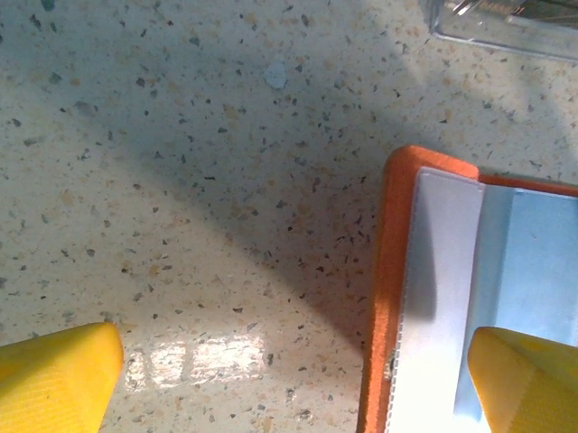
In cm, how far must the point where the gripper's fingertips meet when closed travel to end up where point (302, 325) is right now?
3.0

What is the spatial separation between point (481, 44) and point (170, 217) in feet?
0.415

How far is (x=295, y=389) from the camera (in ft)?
0.411

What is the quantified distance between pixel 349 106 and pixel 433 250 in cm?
5.7

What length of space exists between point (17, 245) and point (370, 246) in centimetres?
10.9

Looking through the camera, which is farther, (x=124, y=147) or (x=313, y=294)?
(x=313, y=294)

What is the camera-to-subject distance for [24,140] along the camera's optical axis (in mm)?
95

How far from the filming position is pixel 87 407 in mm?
80

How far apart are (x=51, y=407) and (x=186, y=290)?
4.7cm

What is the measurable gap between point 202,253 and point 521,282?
0.116 meters

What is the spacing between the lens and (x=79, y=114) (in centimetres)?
9.7

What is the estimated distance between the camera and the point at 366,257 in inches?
4.97

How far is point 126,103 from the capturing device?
0.328ft

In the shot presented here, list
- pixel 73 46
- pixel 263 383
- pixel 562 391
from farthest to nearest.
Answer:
pixel 263 383 > pixel 73 46 > pixel 562 391

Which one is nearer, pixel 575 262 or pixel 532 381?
pixel 532 381

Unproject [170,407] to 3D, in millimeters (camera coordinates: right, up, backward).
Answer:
(-39, -63, -114)

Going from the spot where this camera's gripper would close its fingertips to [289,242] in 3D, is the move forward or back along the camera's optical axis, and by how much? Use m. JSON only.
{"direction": "forward", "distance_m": 0.025}

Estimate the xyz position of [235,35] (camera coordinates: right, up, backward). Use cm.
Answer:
(-1.6, 5.5, -10.6)

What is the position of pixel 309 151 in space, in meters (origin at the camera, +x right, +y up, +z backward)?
(0.007, 0.021, -0.116)

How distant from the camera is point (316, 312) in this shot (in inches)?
4.87

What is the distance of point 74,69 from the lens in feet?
0.314

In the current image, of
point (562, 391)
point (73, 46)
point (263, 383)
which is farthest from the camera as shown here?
point (263, 383)

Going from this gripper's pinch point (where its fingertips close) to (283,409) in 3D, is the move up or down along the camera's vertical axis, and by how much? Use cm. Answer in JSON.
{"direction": "down", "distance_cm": 3.5}

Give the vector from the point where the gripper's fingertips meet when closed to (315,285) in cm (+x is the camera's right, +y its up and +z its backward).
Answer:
(0.8, 1.0, -2.9)

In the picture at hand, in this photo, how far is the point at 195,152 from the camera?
10.7 centimetres

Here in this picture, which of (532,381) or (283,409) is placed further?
(283,409)

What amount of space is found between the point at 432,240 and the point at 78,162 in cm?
9.8
